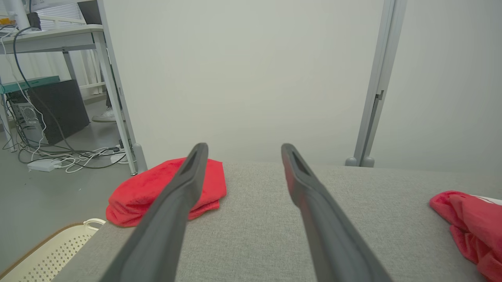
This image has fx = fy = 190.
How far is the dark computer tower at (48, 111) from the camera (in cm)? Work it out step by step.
True size ≈ 44.9 cm
Edge pixels: (41, 86), (58, 141)
Size in pixels = √((58 - 41)² + (141 - 86)²) = 58 px
Depth = focal length · true size / size in pixels = 190 · 44.9 / 58 = 147.1 cm
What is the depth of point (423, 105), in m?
0.645
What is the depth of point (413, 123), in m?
0.674
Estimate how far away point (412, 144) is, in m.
0.704
